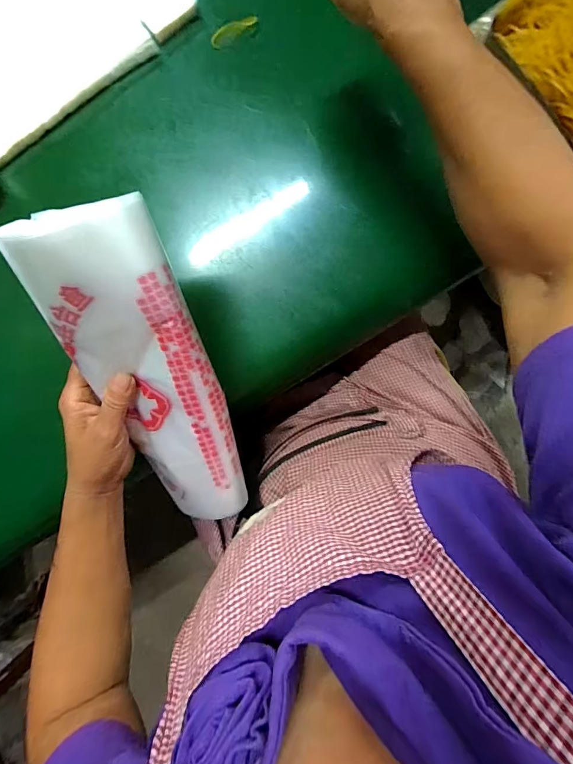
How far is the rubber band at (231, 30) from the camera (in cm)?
41.0
